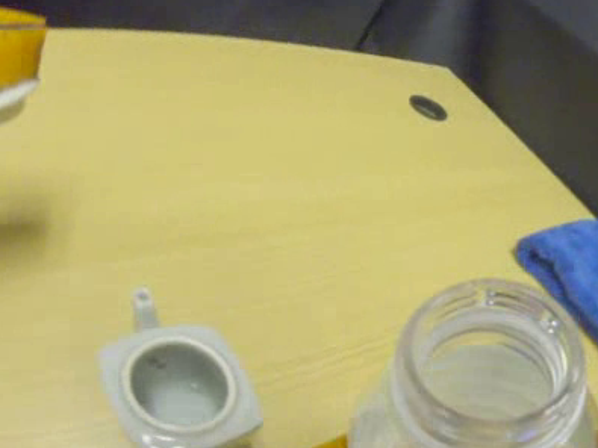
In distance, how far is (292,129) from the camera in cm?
43.2

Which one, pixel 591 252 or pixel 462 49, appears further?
pixel 462 49

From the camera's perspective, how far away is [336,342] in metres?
0.272

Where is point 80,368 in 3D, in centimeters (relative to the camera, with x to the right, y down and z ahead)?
(-11.4, 7.4, 22.0)

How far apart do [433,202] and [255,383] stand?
244mm

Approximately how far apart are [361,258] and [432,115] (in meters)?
0.289

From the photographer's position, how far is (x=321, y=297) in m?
0.296

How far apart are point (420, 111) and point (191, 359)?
0.441 m

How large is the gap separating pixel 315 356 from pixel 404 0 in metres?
0.749

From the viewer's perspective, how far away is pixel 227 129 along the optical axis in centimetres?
40.4

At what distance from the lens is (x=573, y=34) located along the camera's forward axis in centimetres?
55.8

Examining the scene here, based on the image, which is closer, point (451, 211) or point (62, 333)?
point (62, 333)

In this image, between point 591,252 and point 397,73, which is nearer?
point 591,252

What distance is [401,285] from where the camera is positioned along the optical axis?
32.1cm

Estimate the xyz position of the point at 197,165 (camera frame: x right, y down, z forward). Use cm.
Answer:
(-7.6, -4.8, 36.0)

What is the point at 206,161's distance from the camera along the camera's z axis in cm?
36.6

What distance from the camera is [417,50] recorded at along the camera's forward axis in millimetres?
787
